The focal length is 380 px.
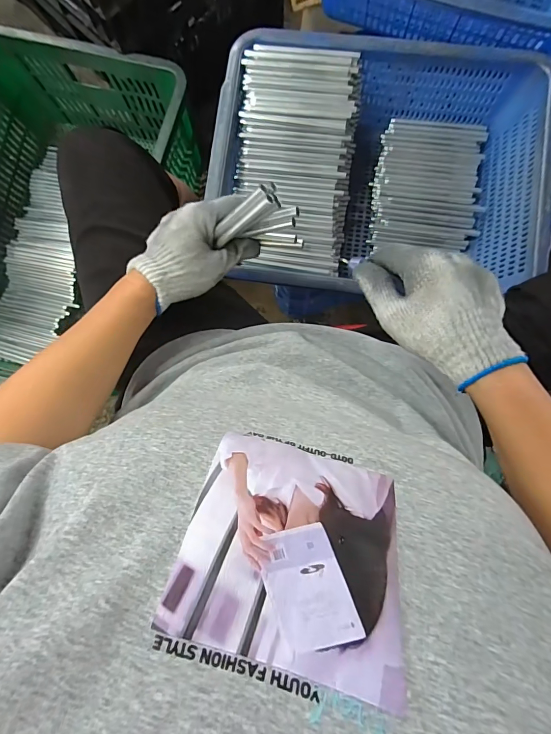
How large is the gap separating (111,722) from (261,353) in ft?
0.800

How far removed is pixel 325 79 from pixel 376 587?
0.603 m

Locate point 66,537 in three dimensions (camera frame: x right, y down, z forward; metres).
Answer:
(-0.090, 0.073, 0.163)

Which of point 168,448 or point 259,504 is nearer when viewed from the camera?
point 259,504

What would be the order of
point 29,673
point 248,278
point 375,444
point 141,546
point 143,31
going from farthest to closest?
point 143,31 > point 248,278 > point 375,444 > point 141,546 > point 29,673

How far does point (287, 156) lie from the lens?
20.87 inches

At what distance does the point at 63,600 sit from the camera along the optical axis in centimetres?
14.8

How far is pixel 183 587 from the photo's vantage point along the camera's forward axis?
0.152 m

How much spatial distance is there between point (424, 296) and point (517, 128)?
451mm

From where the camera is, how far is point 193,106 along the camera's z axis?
84.2cm

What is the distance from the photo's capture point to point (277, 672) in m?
0.141

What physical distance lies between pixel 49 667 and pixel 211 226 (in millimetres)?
314

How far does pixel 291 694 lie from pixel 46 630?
0.297 feet

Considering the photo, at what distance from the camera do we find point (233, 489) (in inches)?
7.15

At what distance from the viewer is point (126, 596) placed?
150 millimetres

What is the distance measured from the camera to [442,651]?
0.149 metres

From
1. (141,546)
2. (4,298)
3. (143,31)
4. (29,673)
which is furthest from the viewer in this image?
(4,298)

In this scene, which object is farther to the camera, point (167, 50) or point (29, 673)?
point (167, 50)

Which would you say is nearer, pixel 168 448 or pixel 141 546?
pixel 141 546

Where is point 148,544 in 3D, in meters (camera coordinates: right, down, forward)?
(-0.055, 0.076, 0.164)

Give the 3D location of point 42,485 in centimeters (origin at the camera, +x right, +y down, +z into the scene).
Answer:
(-13.1, 6.7, 21.2)

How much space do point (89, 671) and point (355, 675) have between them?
0.310 feet

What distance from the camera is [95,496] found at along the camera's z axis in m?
0.178
